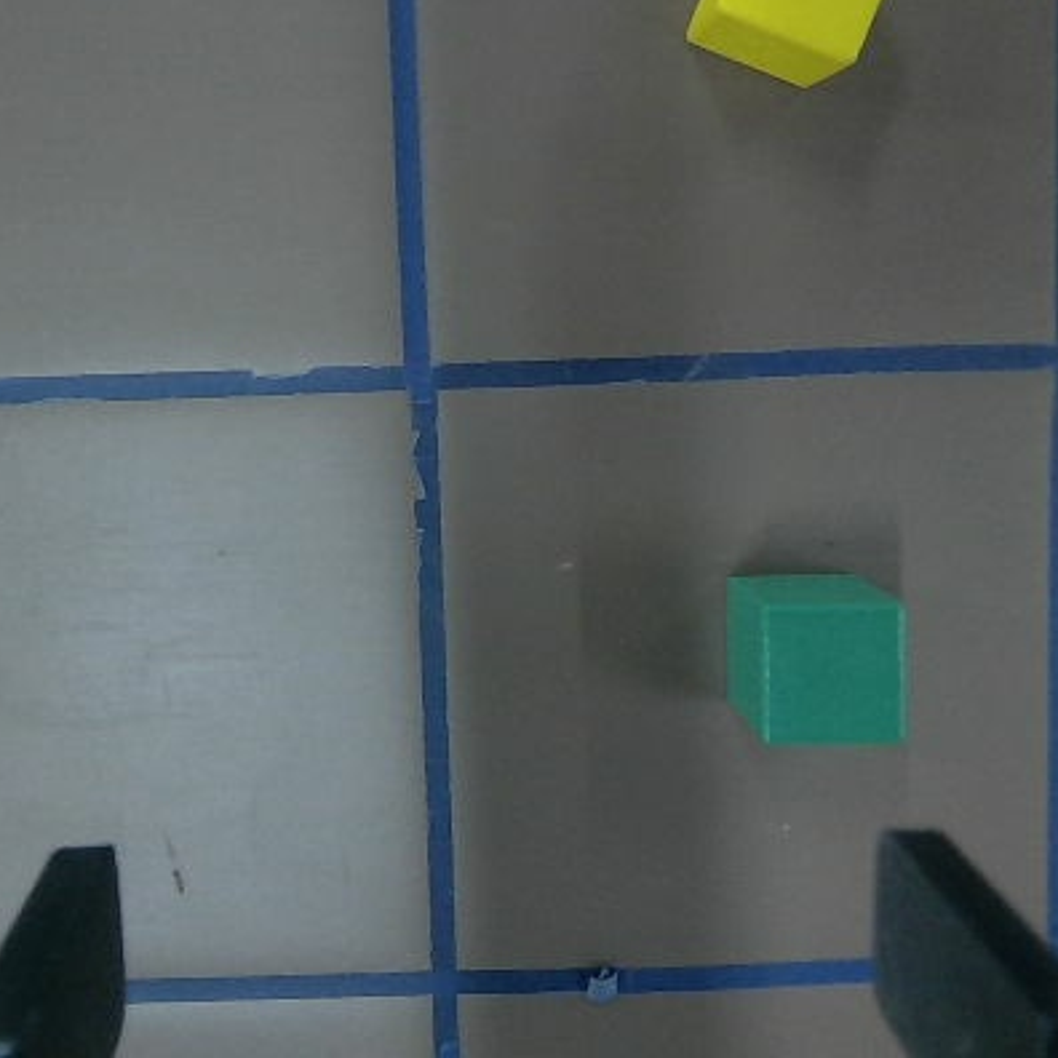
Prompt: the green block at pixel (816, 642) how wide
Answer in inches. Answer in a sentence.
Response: Side to side, the width of the green block at pixel (816, 642) is about 2.4 in.

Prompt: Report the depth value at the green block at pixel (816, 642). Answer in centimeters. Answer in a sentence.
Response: The z-distance from the camera to the green block at pixel (816, 642) is 43.1 cm.

